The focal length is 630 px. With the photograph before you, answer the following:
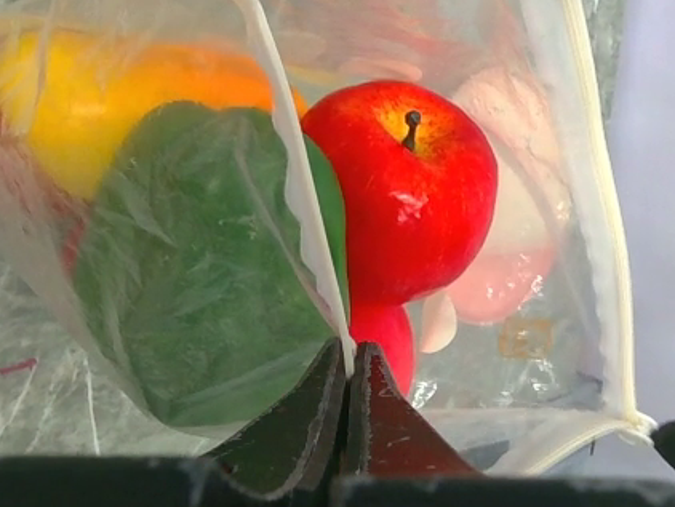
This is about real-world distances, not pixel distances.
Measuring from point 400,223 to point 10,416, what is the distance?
0.737ft

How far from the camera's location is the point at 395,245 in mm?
196

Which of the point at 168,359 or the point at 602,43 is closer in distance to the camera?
the point at 168,359

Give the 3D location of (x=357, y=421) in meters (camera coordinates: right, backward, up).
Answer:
(0.003, -0.094, -0.025)

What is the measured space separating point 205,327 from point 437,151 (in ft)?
0.308

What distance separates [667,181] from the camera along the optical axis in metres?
0.633

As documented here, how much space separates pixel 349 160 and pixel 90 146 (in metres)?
0.076

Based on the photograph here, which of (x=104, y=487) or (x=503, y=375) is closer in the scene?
(x=104, y=487)

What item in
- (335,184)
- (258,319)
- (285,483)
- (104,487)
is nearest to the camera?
(104,487)

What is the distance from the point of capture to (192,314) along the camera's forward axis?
16.4 cm

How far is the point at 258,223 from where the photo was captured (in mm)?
158

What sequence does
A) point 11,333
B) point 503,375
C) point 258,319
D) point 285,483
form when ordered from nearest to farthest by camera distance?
point 285,483 < point 258,319 < point 11,333 < point 503,375

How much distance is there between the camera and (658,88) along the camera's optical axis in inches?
24.91

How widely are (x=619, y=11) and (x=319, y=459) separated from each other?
65.8 cm

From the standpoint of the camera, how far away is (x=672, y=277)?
24.99 inches

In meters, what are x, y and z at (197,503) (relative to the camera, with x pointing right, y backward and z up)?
(-0.008, -0.037, -0.015)

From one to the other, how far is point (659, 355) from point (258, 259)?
0.626 m

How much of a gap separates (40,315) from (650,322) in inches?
23.53

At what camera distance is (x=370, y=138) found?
0.656 feet

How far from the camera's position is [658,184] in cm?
64.0

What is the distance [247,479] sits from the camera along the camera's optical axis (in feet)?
0.232

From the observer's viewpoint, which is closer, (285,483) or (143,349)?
(285,483)

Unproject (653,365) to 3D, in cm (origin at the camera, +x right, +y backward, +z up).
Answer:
(34.6, -65.6, -12.3)
